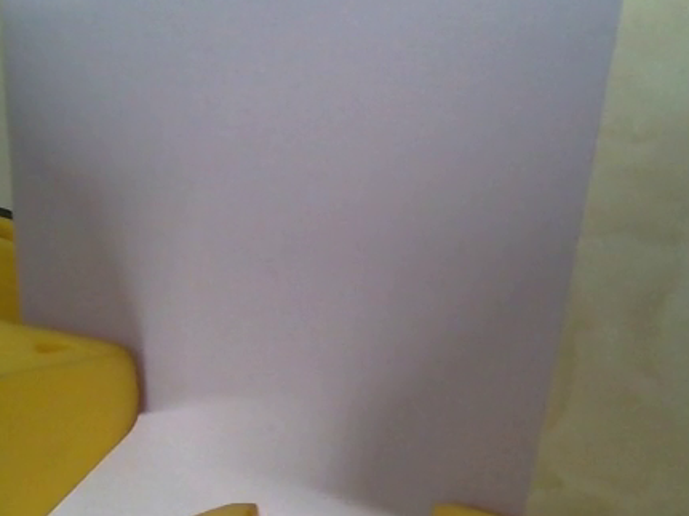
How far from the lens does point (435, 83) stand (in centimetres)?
8.6

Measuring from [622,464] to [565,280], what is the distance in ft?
0.077

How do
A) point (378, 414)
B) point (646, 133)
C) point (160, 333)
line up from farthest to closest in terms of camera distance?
point (160, 333) > point (378, 414) > point (646, 133)

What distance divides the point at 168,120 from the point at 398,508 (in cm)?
7.6

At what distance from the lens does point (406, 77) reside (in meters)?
0.088

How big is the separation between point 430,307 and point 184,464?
6.5cm

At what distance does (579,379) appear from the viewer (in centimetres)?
7.8

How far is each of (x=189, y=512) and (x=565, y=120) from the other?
0.336ft

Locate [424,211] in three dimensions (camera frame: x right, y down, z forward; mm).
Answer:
(11, -6, 89)

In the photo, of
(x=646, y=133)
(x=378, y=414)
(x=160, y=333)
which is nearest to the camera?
(x=646, y=133)

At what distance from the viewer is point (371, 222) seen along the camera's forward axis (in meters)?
0.094

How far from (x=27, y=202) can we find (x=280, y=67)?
6.5cm

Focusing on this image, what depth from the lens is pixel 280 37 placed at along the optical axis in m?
0.099

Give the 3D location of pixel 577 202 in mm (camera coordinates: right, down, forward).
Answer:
(28, -7, 76)

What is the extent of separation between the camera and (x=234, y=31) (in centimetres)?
10.3

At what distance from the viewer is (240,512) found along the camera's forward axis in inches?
3.32

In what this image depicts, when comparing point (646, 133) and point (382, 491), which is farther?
point (382, 491)

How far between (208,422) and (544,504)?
6.3 cm

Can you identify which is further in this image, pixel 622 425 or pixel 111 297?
pixel 111 297

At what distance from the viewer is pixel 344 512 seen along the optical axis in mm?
104

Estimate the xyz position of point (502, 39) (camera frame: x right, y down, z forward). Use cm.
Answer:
(2.0, -2.7, 8.0)

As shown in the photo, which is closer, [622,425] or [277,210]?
[622,425]

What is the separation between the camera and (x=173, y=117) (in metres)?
0.111
